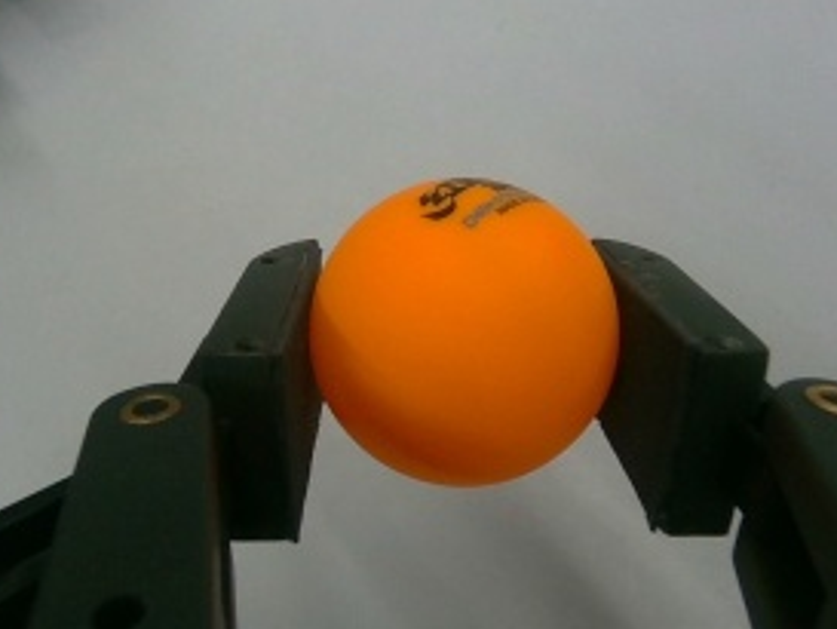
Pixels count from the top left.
Grasp planning: width of the orange ball seen at x=464, y=332?
Approximately 4.1 centimeters.
Please tell me the depth of the orange ball seen at x=464, y=332 as seen from the camera.
I'd say 8.0 centimeters.
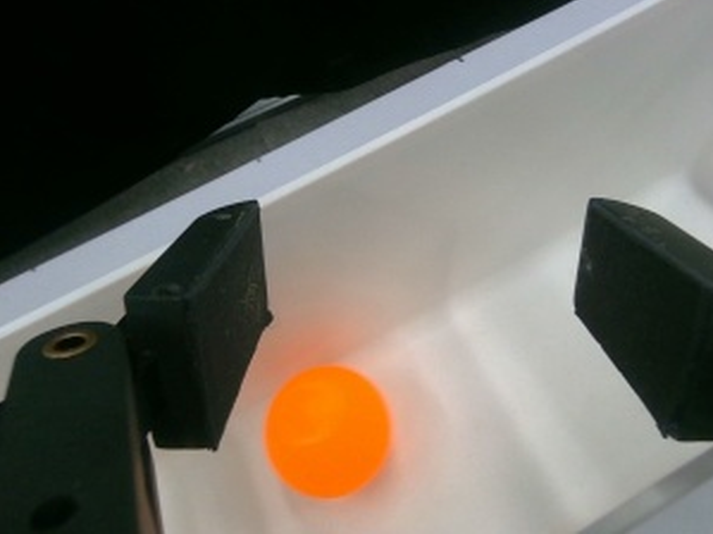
Grasp planning: width of the orange ping-pong ball seen at x=327, y=420?
Approximately 4.0 centimeters.
Please tell me the depth of the orange ping-pong ball seen at x=327, y=420 as seen from the camera.
I'd say 16.6 centimeters.
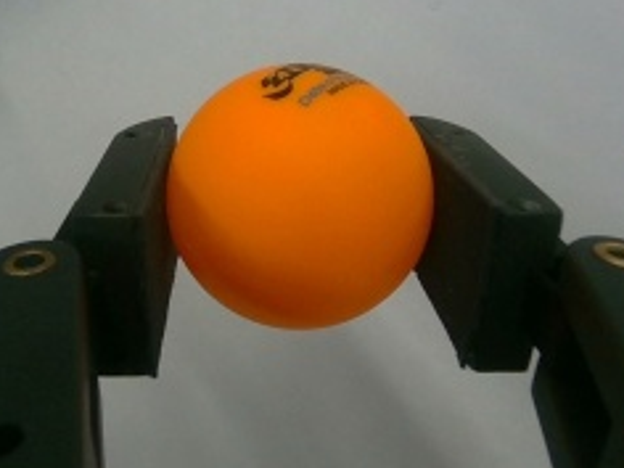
Please tell me the depth of the orange ball seen at x=300, y=189 as seen from the camera.
I'd say 8.0 centimeters.
